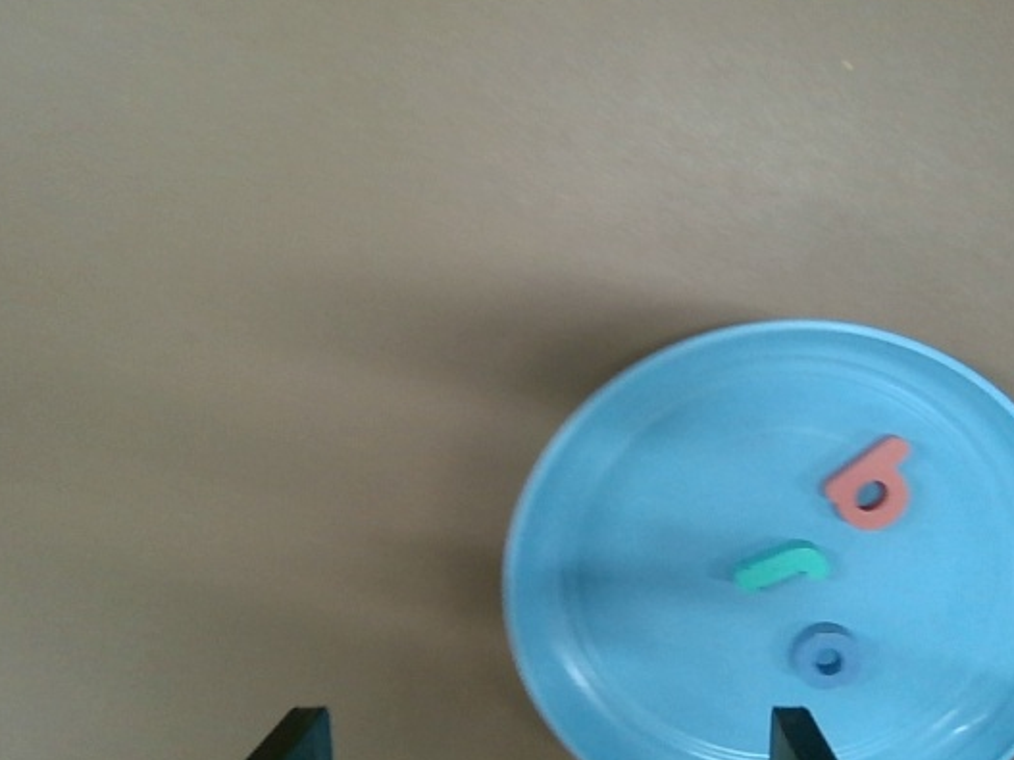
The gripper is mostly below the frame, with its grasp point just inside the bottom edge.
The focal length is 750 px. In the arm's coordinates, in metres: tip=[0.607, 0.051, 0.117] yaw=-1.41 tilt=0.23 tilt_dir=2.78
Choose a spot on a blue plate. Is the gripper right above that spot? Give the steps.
Blue plate: pixel (930, 653)
Spot straight below the gripper: (606, 526)
Gap right in the picture ≈ 0.121 m
Gap up in the picture ≈ -0.050 m
Picture right, in the arm's axes = (cos(yaw), sin(yaw)) = (cos(-1.41), sin(-1.41)) = (0.160, -0.987)
Picture up, in the arm's axes = (-sin(yaw), cos(yaw)) = (0.987, 0.160)
Move = gap right × picture right + gap up × picture up = 0.121 × (0.160, -0.987) + (-0.050) × (0.987, 0.160) = (-0.030, -0.127) m
Target = tip + move = (0.607, 0.051) + (-0.030, -0.127) = (0.577, -0.076) m
Distance to move = √((-0.030)² + (-0.127)²) = 0.130 m
Lined up (within 0.02 m)? 0.130 ≥ 0.02, so no
